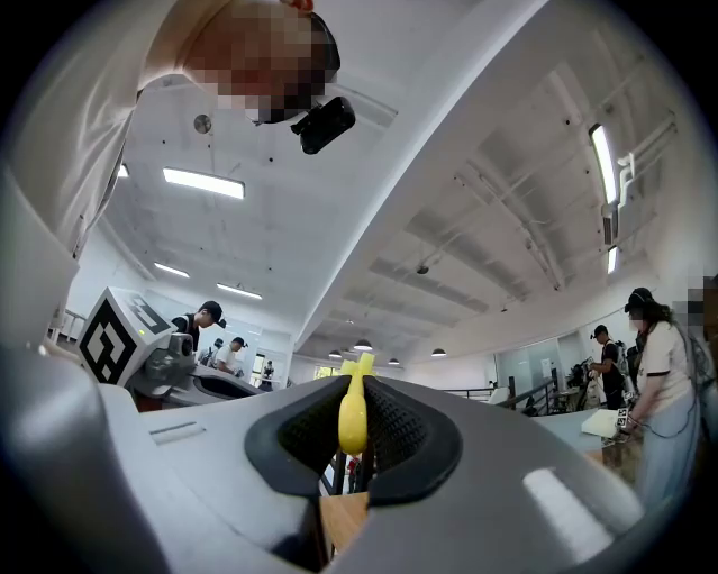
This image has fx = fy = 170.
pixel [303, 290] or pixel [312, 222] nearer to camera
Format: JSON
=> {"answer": "pixel [312, 222]"}
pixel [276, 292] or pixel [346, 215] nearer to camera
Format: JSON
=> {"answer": "pixel [346, 215]"}
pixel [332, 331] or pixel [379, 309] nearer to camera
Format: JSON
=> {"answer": "pixel [379, 309]"}
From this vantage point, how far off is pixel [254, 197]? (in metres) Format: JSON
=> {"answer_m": 2.53}
